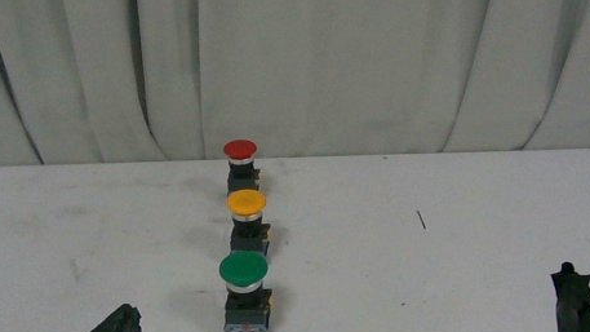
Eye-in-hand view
**Relative to my gripper, is the yellow button on the left or the right?
[1] left [2] right**
[1] left

**How far forward must the end effector still travel before its fingertips draw level with the yellow button?
[1] 545 mm [2] 331 mm**
[2] 331 mm

